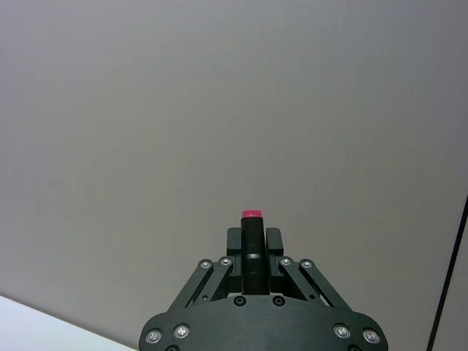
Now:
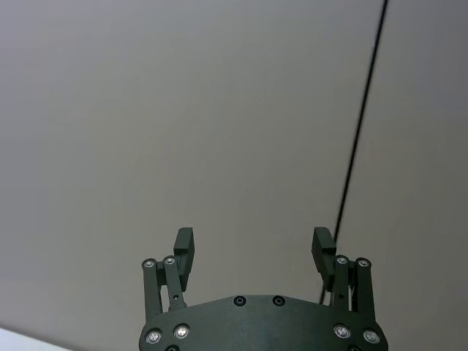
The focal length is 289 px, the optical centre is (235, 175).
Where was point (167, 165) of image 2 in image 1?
[256, 164]
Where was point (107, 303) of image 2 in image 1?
hidden
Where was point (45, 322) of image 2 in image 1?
[122, 325]
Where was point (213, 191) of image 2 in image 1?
[307, 192]
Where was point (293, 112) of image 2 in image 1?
[406, 102]
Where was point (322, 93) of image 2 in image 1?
[443, 79]
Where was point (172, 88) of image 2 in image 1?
[263, 81]
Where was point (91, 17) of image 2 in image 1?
[178, 12]
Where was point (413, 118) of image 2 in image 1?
out of view
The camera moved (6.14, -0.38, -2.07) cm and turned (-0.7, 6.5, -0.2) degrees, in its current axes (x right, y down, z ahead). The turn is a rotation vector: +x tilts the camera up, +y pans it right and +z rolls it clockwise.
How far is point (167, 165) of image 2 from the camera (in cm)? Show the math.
In image 1: (256, 164)
Lens distortion: small
Corrected for the turn = (256, 164) rotated by (0.7, -6.5, 0.2) degrees = (223, 160)
Disparity in x = 223 - 167 = 56 px
Pixels from centre = 223 - 235 = -12 px
Depth = (focal length · move right - pixels from centre · move ahead) / disparity = (289 · 6.14 - (-12) · (-2.07)) / 56 = (1774.46 - 24.84) / 56 = 1749.62 / 56 = 31.2 cm
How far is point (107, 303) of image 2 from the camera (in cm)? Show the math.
In image 1: hidden, so can't triangulate
Depth ≈ 35.8 cm
